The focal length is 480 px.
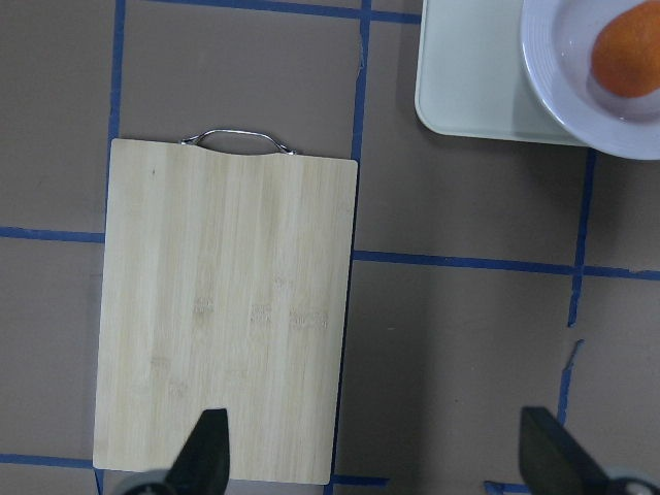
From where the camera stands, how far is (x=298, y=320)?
47.7 cm

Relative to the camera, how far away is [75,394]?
0.487 m

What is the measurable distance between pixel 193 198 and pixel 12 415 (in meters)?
0.293

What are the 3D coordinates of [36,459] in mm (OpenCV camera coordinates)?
(-309, 221, 491)

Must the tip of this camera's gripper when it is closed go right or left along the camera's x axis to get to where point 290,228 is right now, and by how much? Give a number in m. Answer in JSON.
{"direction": "left", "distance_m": 0.056}

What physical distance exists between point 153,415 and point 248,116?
315 mm

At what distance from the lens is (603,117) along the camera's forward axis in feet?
1.435

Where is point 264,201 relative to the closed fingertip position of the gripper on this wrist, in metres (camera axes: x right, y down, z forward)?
(-0.081, -0.103, 0.309)

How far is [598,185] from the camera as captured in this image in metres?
0.489

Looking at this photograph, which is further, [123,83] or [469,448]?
[469,448]

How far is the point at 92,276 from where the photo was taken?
0.480 m

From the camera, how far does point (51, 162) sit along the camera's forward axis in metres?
0.472

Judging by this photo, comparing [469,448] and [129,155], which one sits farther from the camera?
[469,448]

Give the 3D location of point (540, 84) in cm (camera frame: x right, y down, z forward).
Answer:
(19.1, -15.0, 44.0)

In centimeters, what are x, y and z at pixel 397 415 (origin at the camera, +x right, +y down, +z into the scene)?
(6.6, 17.6, 49.8)

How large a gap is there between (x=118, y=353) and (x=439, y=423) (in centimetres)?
33.6

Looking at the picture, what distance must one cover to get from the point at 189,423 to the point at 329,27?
1.378 feet

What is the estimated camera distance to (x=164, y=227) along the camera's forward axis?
46.8cm

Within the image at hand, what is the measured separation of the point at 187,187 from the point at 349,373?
0.249 m

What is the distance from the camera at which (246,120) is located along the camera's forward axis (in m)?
0.475

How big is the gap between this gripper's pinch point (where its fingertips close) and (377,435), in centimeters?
36.8

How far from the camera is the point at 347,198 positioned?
47.5cm

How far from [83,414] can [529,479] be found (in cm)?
48.3

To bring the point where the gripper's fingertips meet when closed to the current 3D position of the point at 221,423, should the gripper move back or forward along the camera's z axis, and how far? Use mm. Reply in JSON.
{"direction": "back", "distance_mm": 22}
